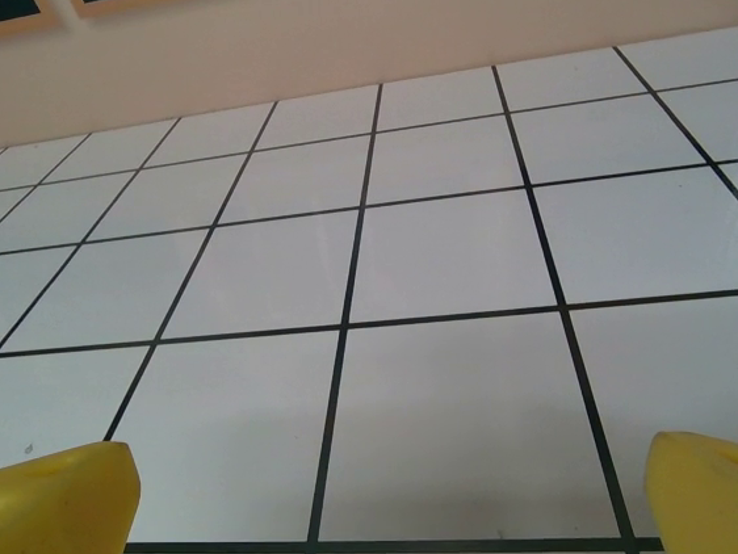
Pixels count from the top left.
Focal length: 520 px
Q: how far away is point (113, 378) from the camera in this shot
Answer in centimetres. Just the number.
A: 25
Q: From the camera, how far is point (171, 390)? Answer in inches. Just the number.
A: 9
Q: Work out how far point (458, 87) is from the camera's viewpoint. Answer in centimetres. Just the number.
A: 43
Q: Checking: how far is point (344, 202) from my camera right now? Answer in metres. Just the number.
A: 0.33
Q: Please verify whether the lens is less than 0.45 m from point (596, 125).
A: Yes.
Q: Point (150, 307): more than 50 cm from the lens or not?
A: No.
